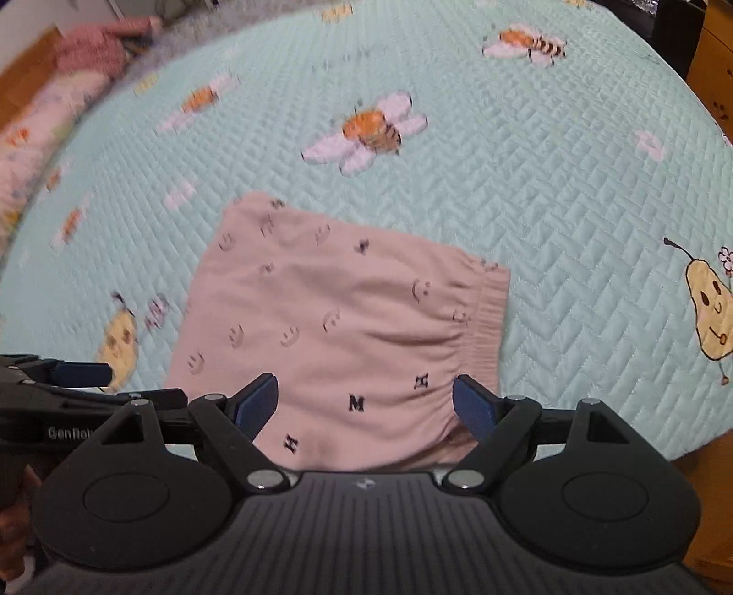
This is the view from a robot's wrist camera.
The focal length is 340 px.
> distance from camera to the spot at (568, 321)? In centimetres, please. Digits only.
21.3
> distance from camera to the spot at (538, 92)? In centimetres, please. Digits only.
31.6
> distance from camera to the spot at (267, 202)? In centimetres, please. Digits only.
28.6
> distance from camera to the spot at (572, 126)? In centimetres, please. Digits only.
28.4
